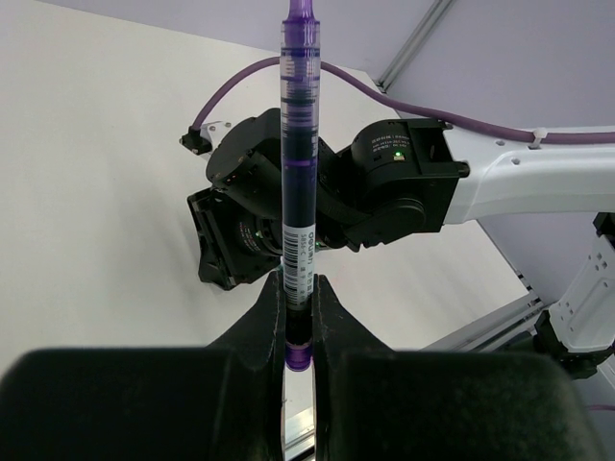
| the surface at x=49, y=42 camera distance (meters) | 0.53 |
| the surface at x=193, y=147 distance from lens (meters) | 0.35 |
| the surface at x=289, y=442 depth value (meters) | 0.08 |
| measured depth of the surface at x=506, y=68 (meters) | 0.84 |
